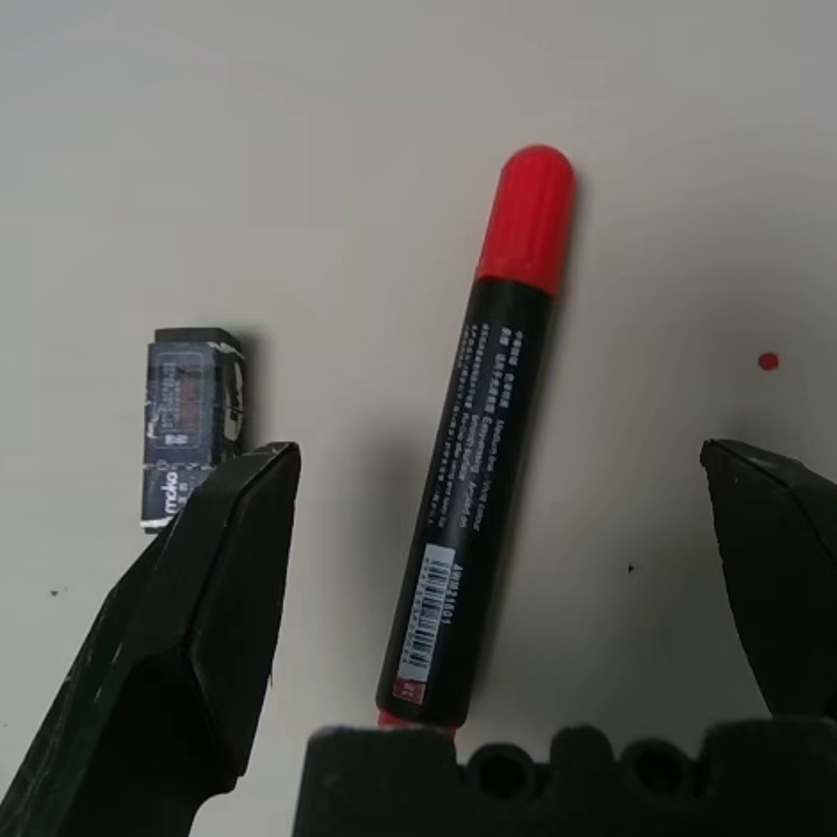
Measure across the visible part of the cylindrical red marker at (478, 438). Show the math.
Actual size ≈ 1.8 cm
Edge pixels: (439, 430), (526, 450)
Apparent size = √((526 - 439)² + (450 - 430)²) = 89 px
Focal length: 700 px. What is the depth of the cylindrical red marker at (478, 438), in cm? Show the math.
Distance from the camera = focal length · actual size / apparent size = 700 · 1.8 / 89 = 14.2 cm
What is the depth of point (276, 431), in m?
0.154
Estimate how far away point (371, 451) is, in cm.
15.2
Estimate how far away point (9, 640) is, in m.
0.152
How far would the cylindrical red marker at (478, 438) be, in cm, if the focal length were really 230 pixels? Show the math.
Distance from the camera = focal length · actual size / apparent size = 230 · 1.8 / 89 = 4.7 cm
